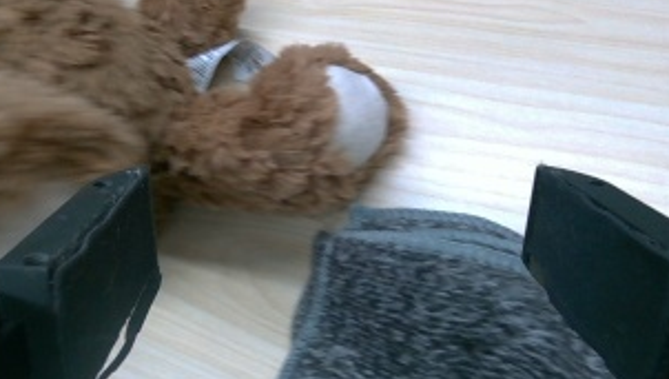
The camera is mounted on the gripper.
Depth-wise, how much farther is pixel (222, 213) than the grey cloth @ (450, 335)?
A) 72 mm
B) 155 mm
A
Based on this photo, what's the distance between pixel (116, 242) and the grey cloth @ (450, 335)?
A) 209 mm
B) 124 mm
B
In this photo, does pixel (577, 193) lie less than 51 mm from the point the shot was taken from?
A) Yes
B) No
B
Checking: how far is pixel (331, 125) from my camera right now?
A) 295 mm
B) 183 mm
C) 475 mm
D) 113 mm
B
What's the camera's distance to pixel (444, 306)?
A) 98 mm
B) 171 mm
B
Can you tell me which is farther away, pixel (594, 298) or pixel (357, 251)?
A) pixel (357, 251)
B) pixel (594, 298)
A
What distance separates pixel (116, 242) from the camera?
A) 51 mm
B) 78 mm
B
